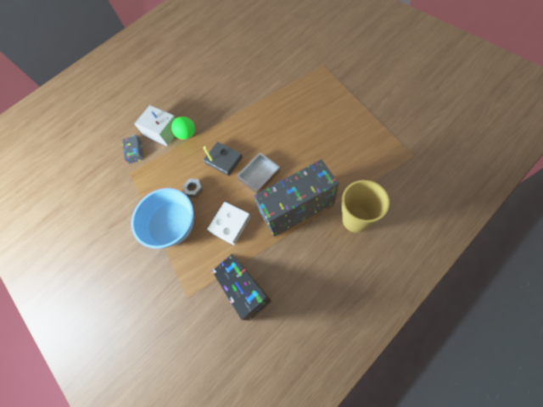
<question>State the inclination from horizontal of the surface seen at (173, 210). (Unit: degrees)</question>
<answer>0 deg.</answer>
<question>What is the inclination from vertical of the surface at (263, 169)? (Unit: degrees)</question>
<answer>90 deg.</answer>
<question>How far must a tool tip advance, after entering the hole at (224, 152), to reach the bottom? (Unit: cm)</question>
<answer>0.7cm.</answer>
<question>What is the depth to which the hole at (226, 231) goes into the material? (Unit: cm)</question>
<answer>0.6cm.</answer>
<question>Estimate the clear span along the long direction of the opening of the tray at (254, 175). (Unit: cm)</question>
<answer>7.3cm.</answer>
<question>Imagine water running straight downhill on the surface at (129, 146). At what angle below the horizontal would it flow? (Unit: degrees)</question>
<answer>0 deg.</answer>
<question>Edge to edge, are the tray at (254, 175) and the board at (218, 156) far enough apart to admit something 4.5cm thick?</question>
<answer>No.</answer>
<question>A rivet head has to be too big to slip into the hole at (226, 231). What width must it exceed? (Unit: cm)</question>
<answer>1.8cm.</answer>
